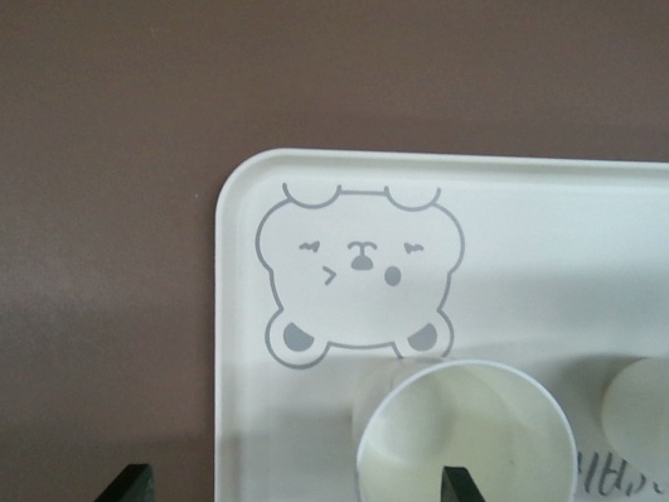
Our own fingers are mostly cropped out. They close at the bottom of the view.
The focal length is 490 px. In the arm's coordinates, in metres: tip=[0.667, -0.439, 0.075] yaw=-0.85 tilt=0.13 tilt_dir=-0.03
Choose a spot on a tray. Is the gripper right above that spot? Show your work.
Tray: at (526, 227)
Spot straight below the gripper: (293, 436)
Gap right in the image ~ 0.119 m
Gap up in the image ~ 0.102 m
Image right, in the arm's axes = (cos(yaw), sin(yaw)) = (cos(-0.85), sin(-0.85)) = (0.660, -0.751)
Image up, in the arm's axes = (-sin(yaw), cos(yaw)) = (0.751, 0.660)
Move = gap right * image right + gap up * image up = 0.119 * (0.660, -0.751) + 0.102 * (0.751, 0.660) = (0.155, -0.022) m
Target = tip + move = (0.667, -0.439) + (0.155, -0.022) = (0.822, -0.461) m
Length of the move = sqrt(0.155**2 + (-0.022)**2) = 0.157 m
Lined up (within 0.02 m)? 0.157 >= 0.02, so no
